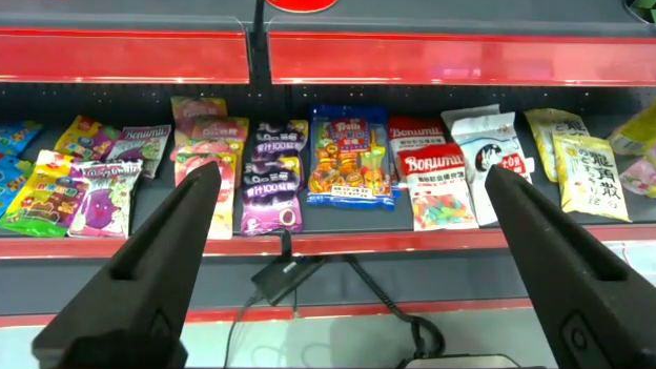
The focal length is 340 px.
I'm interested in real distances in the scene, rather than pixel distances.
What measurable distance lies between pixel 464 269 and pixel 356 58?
90.4cm

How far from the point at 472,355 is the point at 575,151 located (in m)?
0.563

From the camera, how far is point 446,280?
1.003m

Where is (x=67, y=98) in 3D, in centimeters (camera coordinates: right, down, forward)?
(-53.9, -17.8, 71.1)

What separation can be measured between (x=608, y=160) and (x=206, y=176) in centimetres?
86.8

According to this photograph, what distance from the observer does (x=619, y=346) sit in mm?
66

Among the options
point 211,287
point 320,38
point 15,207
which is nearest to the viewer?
point 320,38

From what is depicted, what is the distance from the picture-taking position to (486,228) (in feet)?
2.130

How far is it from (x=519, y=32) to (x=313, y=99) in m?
0.482

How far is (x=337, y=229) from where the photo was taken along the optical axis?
2.040 feet

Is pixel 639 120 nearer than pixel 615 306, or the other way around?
pixel 615 306

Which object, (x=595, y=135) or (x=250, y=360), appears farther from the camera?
(x=250, y=360)

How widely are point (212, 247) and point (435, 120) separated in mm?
530

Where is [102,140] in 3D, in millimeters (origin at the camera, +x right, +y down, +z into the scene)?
(-462, -90, 702)

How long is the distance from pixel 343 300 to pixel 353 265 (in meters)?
0.101

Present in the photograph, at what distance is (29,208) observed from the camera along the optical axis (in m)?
0.650

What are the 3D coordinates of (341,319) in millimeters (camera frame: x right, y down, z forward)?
(39, 403, 1014)

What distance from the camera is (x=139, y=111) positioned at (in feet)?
2.443

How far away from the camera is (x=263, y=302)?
91.7 cm

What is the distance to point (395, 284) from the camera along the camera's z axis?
987 mm

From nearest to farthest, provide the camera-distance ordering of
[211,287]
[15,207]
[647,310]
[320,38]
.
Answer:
[647,310] < [320,38] < [15,207] < [211,287]

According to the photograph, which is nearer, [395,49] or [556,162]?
[395,49]

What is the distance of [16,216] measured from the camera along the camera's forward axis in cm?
64.9
